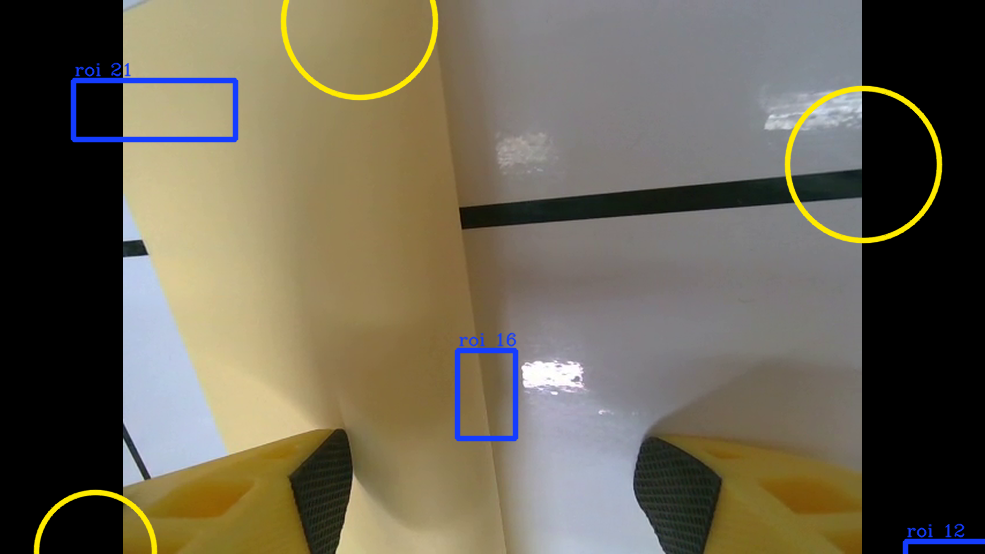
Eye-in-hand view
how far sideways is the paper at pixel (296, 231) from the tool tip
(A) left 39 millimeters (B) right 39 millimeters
A
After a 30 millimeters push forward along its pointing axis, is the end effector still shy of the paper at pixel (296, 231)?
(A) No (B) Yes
A
